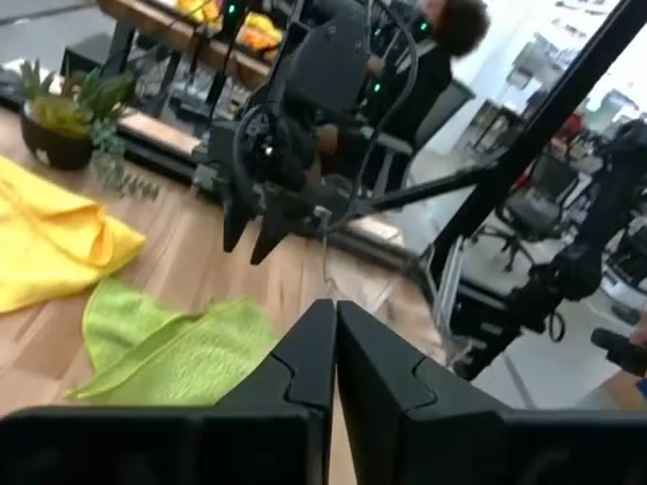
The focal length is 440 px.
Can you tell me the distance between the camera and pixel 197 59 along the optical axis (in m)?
1.486

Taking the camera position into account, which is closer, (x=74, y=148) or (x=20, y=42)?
(x=74, y=148)

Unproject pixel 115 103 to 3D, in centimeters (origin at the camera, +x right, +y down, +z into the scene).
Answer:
(-26.5, -17.8, 54.2)

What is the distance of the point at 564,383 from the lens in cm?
281.5

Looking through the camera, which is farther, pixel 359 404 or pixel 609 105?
pixel 609 105

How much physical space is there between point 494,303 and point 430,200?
238mm

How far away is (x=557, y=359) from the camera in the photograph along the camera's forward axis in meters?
3.036

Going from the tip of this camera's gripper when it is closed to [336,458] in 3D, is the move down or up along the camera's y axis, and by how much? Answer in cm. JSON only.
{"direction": "down", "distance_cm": 17.9}

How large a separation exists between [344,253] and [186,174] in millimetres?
277

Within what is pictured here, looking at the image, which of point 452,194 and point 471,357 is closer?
point 452,194

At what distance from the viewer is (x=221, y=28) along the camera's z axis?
155.3cm

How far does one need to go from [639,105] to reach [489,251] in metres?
1.995

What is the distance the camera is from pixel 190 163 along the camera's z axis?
0.667 metres

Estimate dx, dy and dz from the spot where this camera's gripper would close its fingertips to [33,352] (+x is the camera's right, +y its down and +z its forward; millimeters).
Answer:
(-235, 67, 222)

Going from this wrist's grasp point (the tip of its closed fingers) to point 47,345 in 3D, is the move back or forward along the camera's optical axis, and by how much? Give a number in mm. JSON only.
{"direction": "forward", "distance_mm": 233}

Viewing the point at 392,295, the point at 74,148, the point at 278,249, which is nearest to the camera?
the point at 74,148

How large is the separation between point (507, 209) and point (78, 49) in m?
3.328

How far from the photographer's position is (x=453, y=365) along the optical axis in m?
0.616

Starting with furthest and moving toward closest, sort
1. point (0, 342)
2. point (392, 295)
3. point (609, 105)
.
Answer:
point (609, 105) > point (392, 295) > point (0, 342)

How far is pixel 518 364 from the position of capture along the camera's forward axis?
2736 millimetres

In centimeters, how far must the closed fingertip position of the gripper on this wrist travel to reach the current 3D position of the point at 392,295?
59.0

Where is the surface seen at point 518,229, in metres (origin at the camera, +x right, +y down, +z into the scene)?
(1.650, -0.109, 3.783)

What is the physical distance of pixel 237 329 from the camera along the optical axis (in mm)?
421

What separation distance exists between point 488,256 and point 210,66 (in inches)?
119.40

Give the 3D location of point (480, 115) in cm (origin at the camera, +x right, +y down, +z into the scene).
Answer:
(173.2, -141.0, 491.5)

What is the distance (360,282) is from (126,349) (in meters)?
0.380

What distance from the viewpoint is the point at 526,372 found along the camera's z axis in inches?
106.38
